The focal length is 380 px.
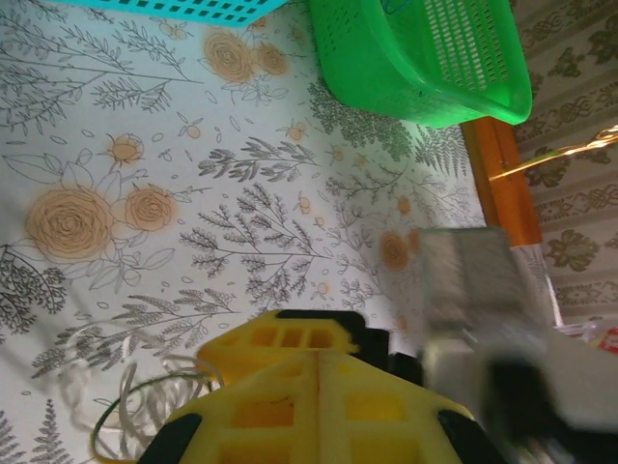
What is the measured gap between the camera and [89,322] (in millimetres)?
194

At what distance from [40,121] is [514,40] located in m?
0.464

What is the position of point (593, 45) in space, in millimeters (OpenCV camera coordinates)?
(415, -275, 550)

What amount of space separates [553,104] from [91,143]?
65.7 cm

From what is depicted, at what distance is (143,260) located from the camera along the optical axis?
218 millimetres

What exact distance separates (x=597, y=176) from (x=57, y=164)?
676 millimetres

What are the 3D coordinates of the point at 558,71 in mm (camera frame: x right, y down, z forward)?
(387, -254, 585)

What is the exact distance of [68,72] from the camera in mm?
216

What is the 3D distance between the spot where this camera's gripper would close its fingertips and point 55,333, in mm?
158

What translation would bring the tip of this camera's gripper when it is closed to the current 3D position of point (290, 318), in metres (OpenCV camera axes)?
(-0.011, 0.002, 0.065)

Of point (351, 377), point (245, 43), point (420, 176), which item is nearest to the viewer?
point (351, 377)

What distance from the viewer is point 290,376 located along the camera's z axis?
0.259 feet

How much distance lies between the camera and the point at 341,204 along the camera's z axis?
329 millimetres

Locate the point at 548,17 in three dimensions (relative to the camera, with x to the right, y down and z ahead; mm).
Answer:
(373, -338, 587)

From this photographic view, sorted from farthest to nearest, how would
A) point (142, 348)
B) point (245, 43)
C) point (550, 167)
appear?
point (550, 167), point (245, 43), point (142, 348)

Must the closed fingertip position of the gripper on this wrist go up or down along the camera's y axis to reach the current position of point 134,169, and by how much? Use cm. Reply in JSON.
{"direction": "up", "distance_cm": 7.2}

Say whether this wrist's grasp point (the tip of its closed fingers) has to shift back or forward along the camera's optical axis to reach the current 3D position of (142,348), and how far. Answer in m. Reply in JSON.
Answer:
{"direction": "forward", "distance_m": 0.113}

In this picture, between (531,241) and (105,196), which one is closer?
(105,196)

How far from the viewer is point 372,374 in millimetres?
77

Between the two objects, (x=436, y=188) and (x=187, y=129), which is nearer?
(x=187, y=129)

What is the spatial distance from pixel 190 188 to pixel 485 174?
39.1 cm

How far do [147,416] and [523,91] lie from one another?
1.515 ft

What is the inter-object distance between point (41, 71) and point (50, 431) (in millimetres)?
188

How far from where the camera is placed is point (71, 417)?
0.180 m

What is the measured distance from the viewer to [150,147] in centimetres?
23.6

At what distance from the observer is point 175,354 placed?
0.708 ft

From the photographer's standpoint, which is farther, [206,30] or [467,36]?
[467,36]
